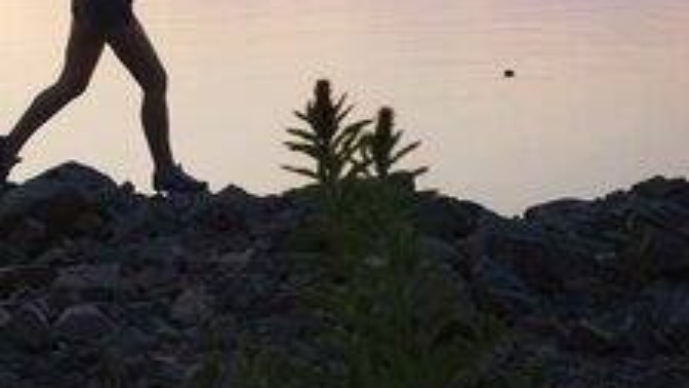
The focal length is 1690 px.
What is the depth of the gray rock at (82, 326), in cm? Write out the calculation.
Edges: (52, 325), (112, 325)
Real span ≈ 27.1 cm
Span in pixels = 112 - 52 = 60 px
Distance from the camera = focal length · real span / span in pixels = 1690 · 27.1 / 60 = 763.3 cm
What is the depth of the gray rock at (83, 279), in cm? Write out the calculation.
Edges: (50, 286), (124, 278)
Real span ≈ 38.5 cm
Span in pixels = √((124 - 50)² + (286 - 278)²) = 74 px
Distance from the camera = focal length · real span / span in pixels = 1690 · 38.5 / 74 = 879.3 cm
